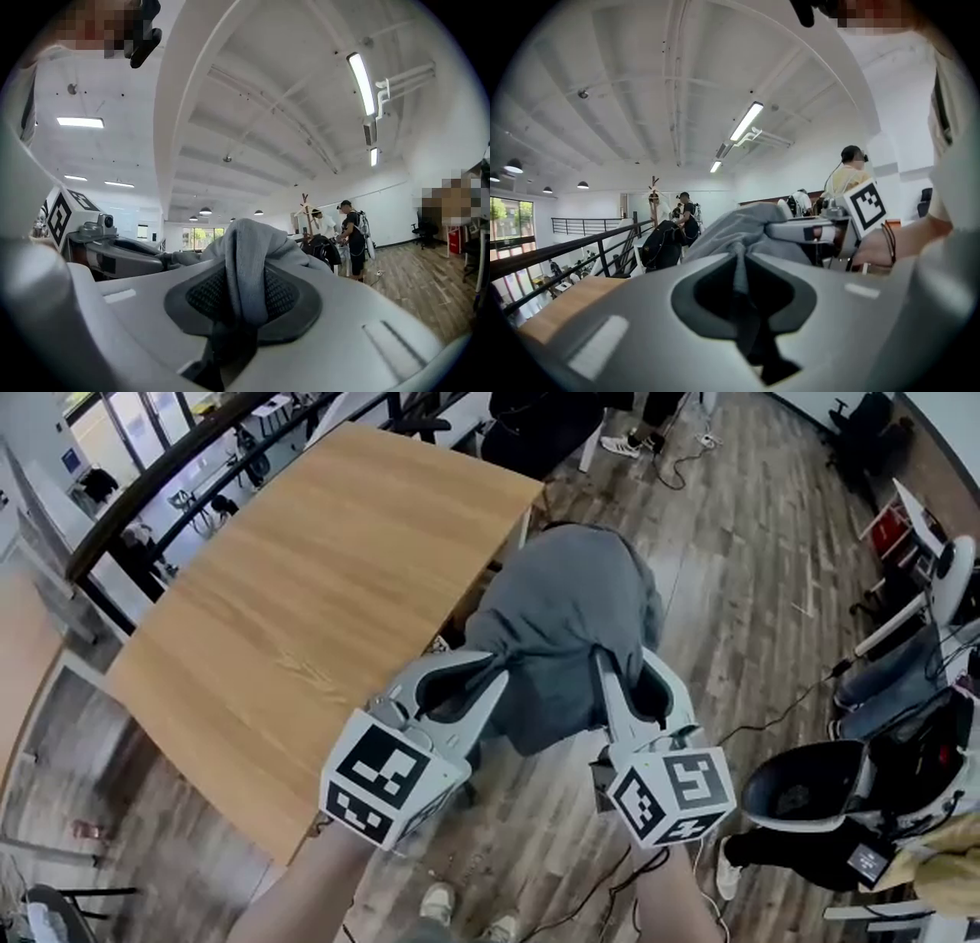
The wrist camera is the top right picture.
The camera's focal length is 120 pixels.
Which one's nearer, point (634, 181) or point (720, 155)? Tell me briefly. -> Pretty sure it's point (720, 155).
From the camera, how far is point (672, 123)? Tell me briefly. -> Looks like 249cm.
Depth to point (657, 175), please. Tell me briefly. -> I'd say 467cm.
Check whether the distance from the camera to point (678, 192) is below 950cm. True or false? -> true
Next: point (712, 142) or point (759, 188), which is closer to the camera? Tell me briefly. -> Point (712, 142) is in front.
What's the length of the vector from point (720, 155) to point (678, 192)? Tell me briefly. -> The distance is about 292cm.
